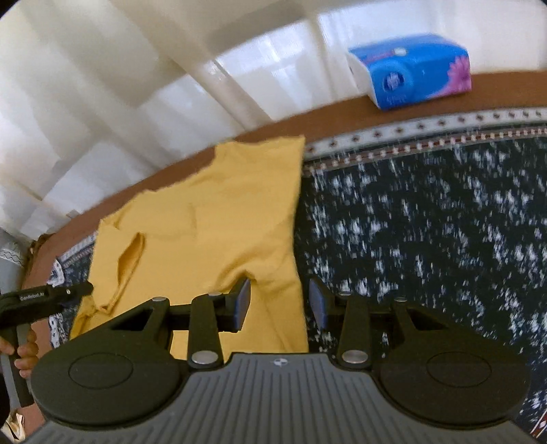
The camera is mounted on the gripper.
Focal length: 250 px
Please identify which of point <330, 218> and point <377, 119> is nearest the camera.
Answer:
point <330, 218>
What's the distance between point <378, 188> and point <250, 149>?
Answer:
5.5 inches
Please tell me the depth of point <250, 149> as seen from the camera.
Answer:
10.2 inches
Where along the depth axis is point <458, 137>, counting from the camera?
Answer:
6.6 inches
